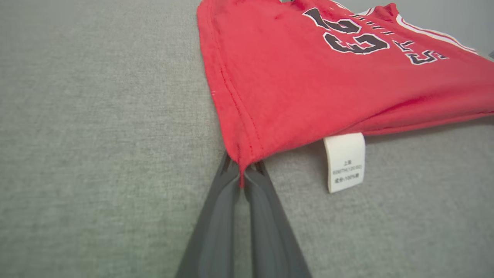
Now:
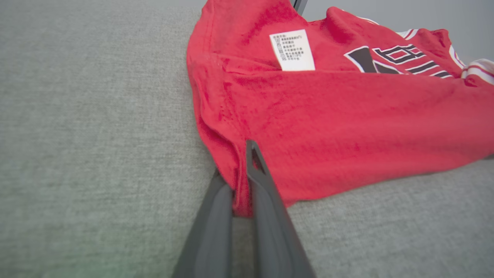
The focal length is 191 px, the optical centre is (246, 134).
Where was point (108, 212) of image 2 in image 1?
[168, 117]
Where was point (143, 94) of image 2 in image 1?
[178, 57]
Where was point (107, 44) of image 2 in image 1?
[145, 27]
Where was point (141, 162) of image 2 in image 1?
[184, 94]
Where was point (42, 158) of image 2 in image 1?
[121, 91]
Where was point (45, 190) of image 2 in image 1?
[127, 106]
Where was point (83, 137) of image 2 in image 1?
[145, 80]
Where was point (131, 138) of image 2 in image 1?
[175, 81]
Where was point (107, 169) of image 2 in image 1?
[163, 97]
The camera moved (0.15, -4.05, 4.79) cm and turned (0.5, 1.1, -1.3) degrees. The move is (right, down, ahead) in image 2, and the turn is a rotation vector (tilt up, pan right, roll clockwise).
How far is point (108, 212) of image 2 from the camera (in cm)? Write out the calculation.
Same point in image 1: (168, 117)
Lens distortion: small
Without the rotation = (168, 117) rotated by (-0.5, -1.1, 1.3) degrees = (164, 117)
Disparity in y = 117 − 212 = -95 px
Pixels from centre = 117 − 134 = -17 px
Depth = (focal length × move down − pixels from centre × move ahead) ÷ disparity = (191 × (-4.05) − (-17) × 4.79) ÷ (-95) = (-773.55 − (-81.43)) ÷ (-95) = -692.12 ÷ (-95) = 7.3 cm
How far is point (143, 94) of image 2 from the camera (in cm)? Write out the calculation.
Same point in image 1: (178, 57)
Lens distortion: small
Without the rotation = (178, 57) rotated by (-0.5, -1.1, 1.3) degrees = (176, 57)
Disparity in y = 57 − 94 = -37 px
Pixels from centre = 57 − 134 = -77 px
Depth = (focal length × move down − pixels from centre × move ahead) ÷ disparity = (191 × (-4.05) − (-77) × 4.79) ÷ (-37) = (-773.55 − (-368.83)) ÷ (-37) = -404.72 ÷ (-37) = 10.9 cm
